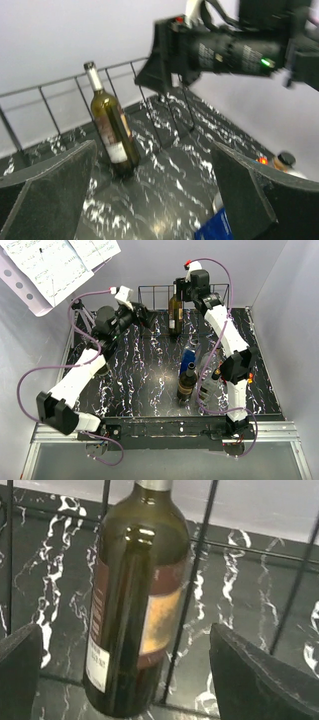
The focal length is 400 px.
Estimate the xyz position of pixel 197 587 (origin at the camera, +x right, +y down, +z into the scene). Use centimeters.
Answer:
(4.4, -1.5, 47.2)

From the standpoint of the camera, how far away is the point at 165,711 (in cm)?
43.3

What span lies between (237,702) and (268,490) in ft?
1.168

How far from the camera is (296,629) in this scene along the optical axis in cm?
46.1

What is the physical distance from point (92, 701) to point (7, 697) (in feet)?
0.965

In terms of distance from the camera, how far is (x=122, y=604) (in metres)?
0.316

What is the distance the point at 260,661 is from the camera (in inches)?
4.22

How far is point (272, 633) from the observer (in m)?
0.459

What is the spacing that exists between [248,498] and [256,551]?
6.9 centimetres

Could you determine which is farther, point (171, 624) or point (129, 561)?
point (171, 624)

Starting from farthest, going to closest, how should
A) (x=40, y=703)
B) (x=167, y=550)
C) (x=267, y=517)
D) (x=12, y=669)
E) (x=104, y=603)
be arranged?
(x=267, y=517) → (x=40, y=703) → (x=104, y=603) → (x=167, y=550) → (x=12, y=669)

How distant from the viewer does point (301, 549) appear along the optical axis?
48.9 centimetres

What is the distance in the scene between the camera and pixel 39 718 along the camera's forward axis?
426 millimetres

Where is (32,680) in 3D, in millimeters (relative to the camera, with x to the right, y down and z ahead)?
(-43, 28, 133)

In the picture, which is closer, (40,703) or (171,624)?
(171,624)

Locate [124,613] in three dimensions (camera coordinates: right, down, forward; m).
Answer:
(-0.028, 0.010, 0.319)

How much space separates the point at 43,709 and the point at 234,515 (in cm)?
31.3

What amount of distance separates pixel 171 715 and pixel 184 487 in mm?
252

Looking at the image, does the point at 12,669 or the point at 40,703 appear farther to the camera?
the point at 40,703

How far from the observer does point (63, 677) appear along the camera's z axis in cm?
43.9

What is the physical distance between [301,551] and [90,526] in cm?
26.0

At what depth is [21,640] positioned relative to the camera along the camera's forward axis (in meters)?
0.119

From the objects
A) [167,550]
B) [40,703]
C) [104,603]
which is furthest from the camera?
[40,703]
